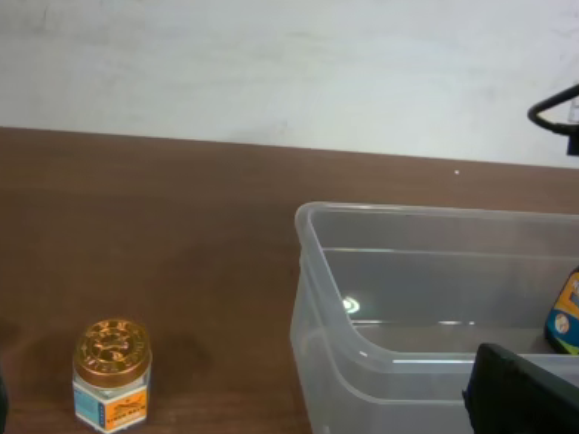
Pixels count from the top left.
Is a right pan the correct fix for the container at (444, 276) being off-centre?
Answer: yes
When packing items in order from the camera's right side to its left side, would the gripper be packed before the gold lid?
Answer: yes
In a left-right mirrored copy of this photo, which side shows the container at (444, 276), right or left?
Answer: left
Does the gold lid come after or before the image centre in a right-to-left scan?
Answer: after
